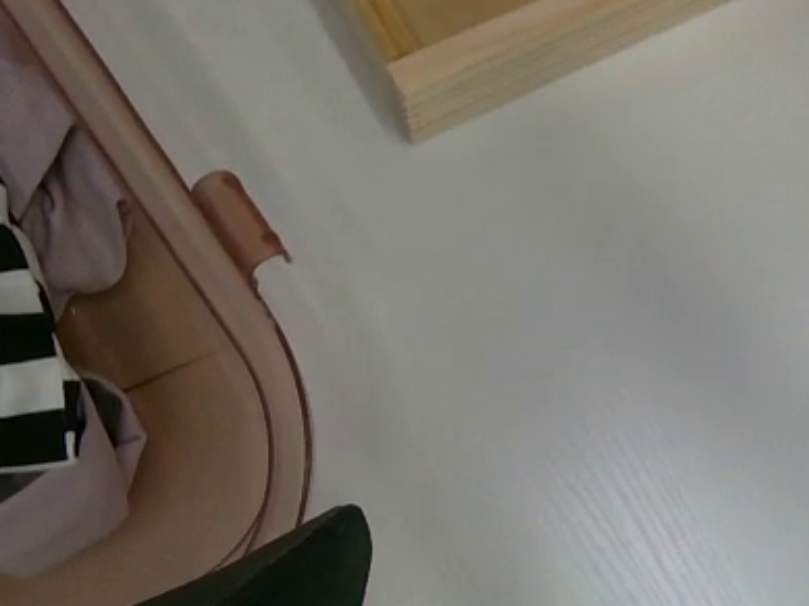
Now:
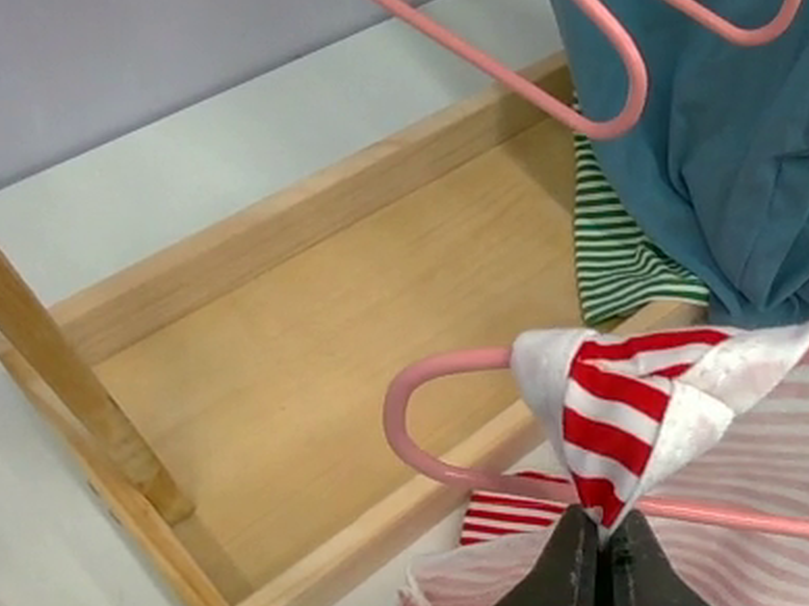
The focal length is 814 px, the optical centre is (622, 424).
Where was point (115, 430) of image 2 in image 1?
out of view
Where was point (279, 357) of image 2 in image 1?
out of view
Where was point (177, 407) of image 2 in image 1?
out of view
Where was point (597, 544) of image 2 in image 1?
on the gripper
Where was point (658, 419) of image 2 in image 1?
moved
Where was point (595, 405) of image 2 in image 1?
moved
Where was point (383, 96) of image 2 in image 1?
out of view
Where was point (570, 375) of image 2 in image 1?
moved
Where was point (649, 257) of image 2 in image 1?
out of view
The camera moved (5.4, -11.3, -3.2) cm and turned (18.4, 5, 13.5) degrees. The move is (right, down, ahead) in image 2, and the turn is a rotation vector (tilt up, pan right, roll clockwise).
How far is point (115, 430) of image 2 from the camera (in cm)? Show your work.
In image 1: out of view, so can't triangulate
Depth ≈ 37.9 cm
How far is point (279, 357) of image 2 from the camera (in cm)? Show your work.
In image 1: out of view, so can't triangulate
Depth ≈ 53.4 cm
